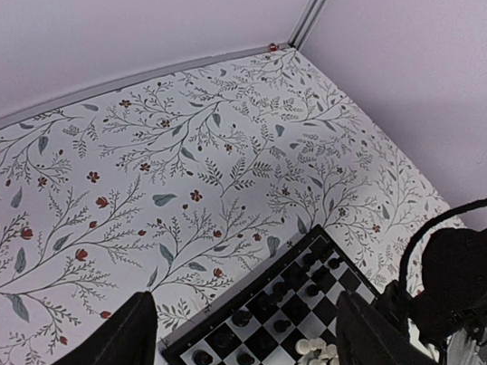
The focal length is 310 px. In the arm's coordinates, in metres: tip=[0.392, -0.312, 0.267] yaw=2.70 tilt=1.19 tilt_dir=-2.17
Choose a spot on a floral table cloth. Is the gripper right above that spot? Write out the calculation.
Floral table cloth: pixel (162, 184)
Going straight down, the gripper lands at: (160, 349)
Gap right in the picture ≈ -0.024 m
Gap up in the picture ≈ 0.211 m
Picture right, in the arm's axes = (cos(yaw), sin(yaw)) = (cos(2.70), sin(2.70)) = (-0.904, 0.427)
Picture up, in the arm's axes = (-sin(yaw), cos(yaw)) = (-0.427, -0.904)
Move = gap right · picture right + gap up · picture up = -0.024 · (-0.904, 0.427) + 0.211 · (-0.427, -0.904) = (-0.068, -0.201) m
New position = tip + move = (0.392, -0.312) + (-0.068, -0.201) = (0.324, -0.513) m
Length of the move = √((-0.068)² + (-0.201)²) = 0.212 m
Lined up (within 0.02 m)? 0.212 ≥ 0.02, so no
